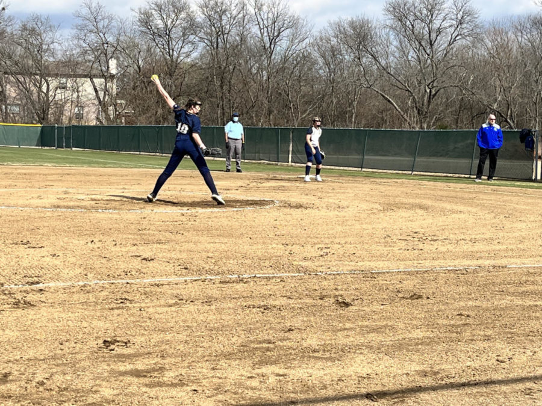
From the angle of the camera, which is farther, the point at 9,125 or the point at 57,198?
the point at 9,125

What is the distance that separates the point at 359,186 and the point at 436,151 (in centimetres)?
963

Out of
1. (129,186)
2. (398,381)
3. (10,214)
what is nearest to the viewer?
(398,381)

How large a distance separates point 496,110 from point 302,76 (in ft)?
60.2

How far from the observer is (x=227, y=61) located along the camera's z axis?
2625 inches

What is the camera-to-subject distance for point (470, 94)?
60406 mm

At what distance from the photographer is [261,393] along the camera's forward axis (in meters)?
3.91

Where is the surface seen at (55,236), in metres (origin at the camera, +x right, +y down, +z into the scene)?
(-2.66, 0.42, 8.80)

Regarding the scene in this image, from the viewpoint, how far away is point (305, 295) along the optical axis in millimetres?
6246

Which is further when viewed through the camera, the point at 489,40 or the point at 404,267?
the point at 489,40

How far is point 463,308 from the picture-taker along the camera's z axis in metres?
5.84

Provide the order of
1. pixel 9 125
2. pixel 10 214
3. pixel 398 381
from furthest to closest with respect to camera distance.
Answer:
pixel 9 125, pixel 10 214, pixel 398 381

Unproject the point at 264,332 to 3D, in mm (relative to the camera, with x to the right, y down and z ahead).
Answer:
(-45, 924, 5078)

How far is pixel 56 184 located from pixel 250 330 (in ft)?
41.3

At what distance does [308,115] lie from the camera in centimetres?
6900

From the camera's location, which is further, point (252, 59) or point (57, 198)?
point (252, 59)

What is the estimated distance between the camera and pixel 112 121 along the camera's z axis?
7562 cm

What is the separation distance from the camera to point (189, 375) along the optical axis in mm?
4172

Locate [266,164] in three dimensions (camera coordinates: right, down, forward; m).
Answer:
(-0.21, -1.81, 33.50)

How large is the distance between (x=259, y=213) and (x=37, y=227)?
378 cm

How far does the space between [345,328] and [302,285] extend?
1.46m

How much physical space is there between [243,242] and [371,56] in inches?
2216

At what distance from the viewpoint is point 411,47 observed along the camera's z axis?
6091 cm
